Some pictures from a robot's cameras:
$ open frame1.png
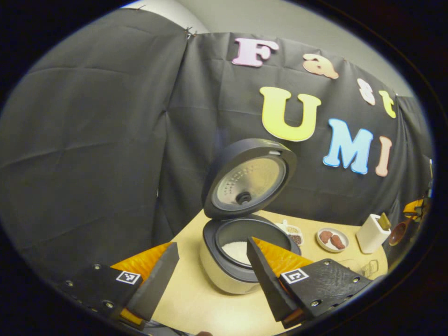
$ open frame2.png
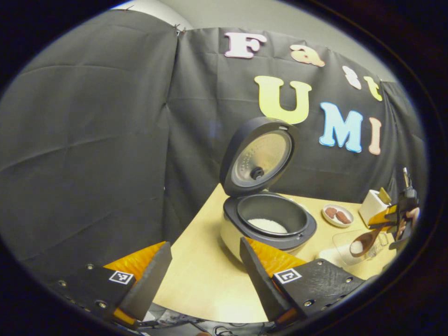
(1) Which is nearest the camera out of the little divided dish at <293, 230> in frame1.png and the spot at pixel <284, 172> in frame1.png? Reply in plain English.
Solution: Looks like the spot at pixel <284, 172> in frame1.png.
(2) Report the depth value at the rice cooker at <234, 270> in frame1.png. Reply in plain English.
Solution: 9.4 inches or so.
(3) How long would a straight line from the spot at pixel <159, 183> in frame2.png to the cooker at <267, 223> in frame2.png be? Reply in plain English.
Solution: I get 25.2 inches.
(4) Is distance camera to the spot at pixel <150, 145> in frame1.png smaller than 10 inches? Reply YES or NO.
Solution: NO
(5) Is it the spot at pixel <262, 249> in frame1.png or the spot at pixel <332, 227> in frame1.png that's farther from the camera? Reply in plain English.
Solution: The spot at pixel <332, 227> in frame1.png sits farther back.
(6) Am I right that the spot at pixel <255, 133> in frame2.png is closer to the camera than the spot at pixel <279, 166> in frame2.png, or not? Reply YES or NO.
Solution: YES
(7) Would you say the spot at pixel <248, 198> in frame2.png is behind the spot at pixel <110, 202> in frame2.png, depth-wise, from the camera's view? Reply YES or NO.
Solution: NO
